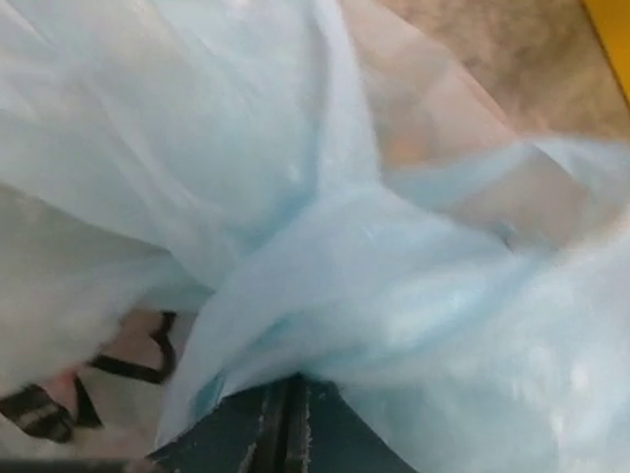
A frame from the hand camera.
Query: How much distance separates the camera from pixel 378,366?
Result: 11.3 centimeters
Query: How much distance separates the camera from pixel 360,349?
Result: 11.2 centimeters
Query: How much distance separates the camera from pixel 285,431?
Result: 9.1 centimeters
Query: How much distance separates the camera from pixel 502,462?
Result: 11.7 centimeters
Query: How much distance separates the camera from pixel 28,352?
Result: 20.8 centimeters
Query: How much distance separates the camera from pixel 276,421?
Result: 9.5 centimeters
